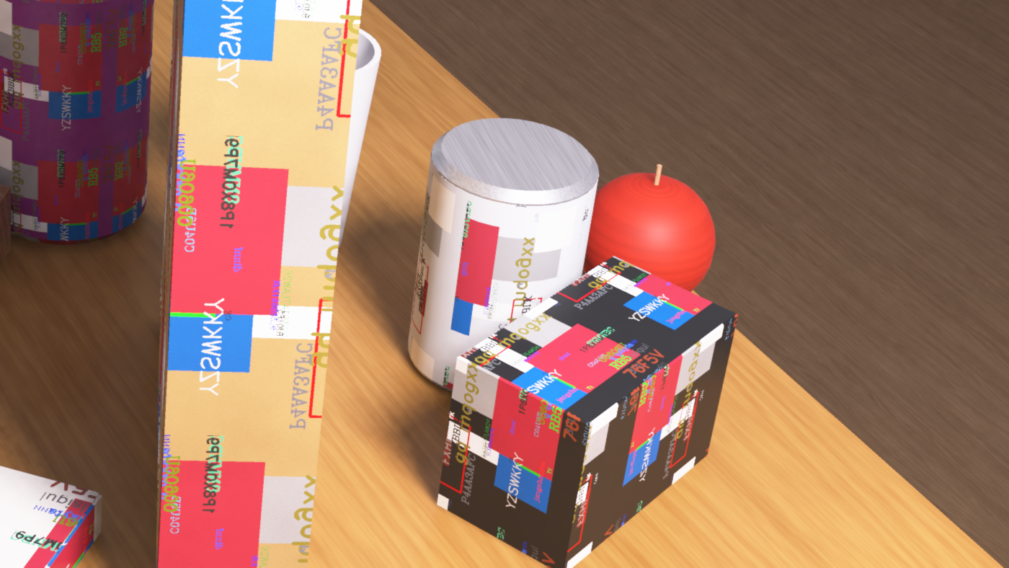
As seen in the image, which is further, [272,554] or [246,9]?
[272,554]

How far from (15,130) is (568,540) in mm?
337

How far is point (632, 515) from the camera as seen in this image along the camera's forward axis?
0.87m

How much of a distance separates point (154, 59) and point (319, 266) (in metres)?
0.51

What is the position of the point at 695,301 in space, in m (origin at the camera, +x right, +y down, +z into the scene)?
(0.082, 0.008, 0.881)

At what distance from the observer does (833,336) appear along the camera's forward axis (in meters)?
2.46

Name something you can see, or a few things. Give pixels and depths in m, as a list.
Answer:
- can [496, 234]: 0.881 m

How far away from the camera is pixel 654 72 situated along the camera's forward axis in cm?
302.7

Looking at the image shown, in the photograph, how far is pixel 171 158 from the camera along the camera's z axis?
79.3 centimetres

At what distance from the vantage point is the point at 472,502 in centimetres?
84.9

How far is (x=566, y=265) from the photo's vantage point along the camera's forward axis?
2.960 feet

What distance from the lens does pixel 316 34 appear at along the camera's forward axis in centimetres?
65.2

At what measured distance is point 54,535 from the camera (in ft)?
2.58

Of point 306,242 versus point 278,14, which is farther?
point 306,242

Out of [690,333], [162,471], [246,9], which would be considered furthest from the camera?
[690,333]

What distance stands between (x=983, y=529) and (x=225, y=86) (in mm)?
1661

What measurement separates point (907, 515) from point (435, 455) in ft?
0.68

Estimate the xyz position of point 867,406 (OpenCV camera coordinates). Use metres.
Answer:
(0.412, 0.140, 2.346)
